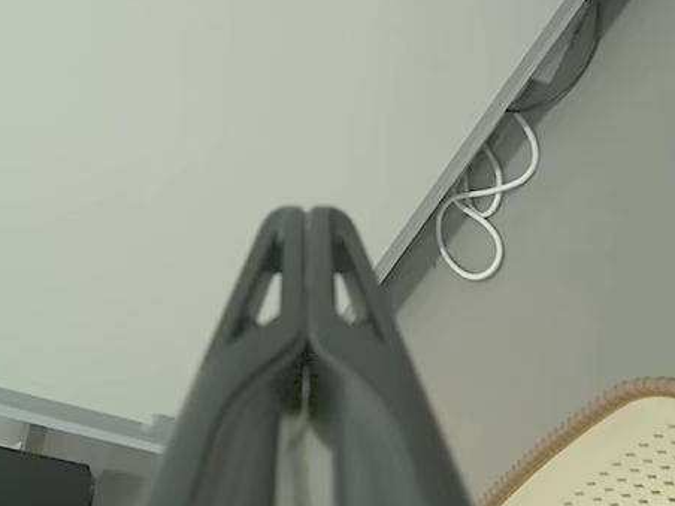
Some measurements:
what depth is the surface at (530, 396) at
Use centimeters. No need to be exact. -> 74 cm
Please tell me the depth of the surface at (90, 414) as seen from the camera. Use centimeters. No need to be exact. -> 101 cm
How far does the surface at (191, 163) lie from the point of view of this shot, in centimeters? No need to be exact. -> 79 cm
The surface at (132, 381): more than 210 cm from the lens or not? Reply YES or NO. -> NO
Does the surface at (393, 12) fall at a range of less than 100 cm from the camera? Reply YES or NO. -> YES
